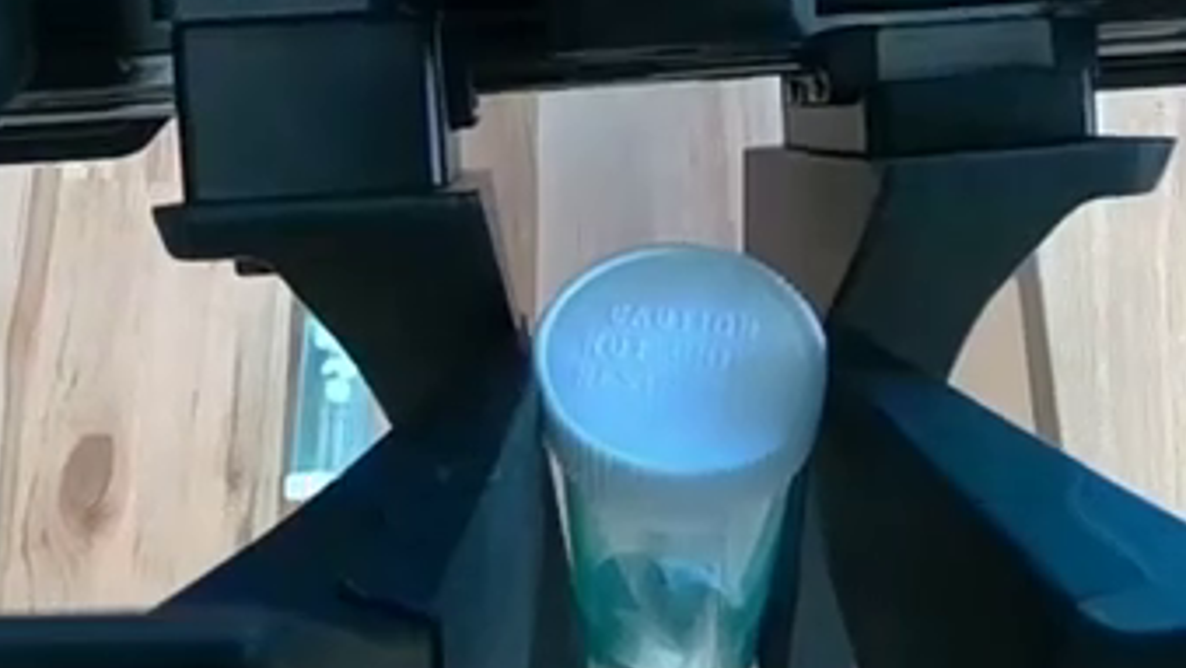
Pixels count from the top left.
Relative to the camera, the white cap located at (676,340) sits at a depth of 9.8 cm.
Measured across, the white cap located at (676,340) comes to 2.5 cm.
